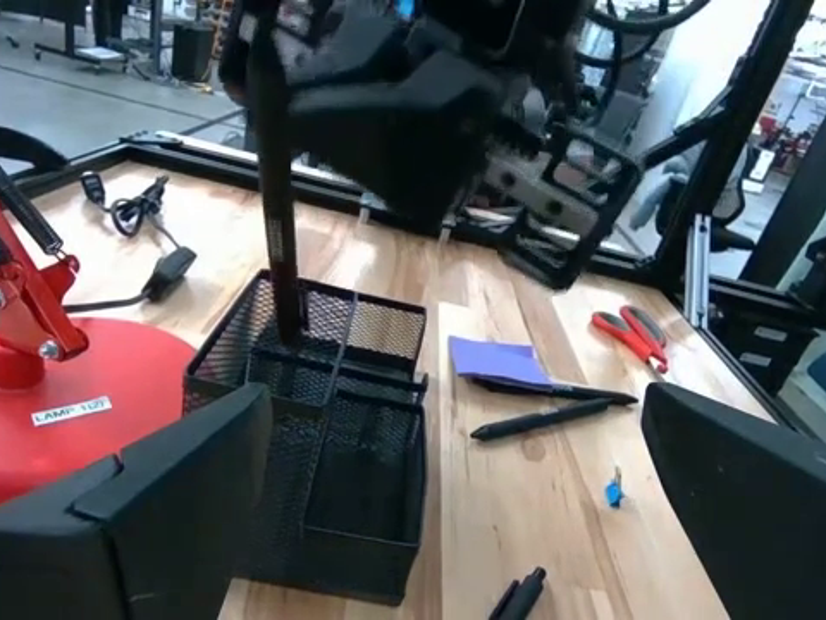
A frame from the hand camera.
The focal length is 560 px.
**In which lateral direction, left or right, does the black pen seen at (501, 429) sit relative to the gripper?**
Right

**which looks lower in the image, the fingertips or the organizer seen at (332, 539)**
The organizer seen at (332, 539)

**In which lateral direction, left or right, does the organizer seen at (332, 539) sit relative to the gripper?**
Left

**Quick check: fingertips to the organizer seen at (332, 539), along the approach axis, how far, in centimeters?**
About 9.2 cm

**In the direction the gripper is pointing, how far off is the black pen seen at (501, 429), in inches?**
About 9.3 in

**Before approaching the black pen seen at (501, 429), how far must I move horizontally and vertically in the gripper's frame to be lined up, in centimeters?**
Right 4.6 cm / down 15.0 cm

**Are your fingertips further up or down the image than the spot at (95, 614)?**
Up

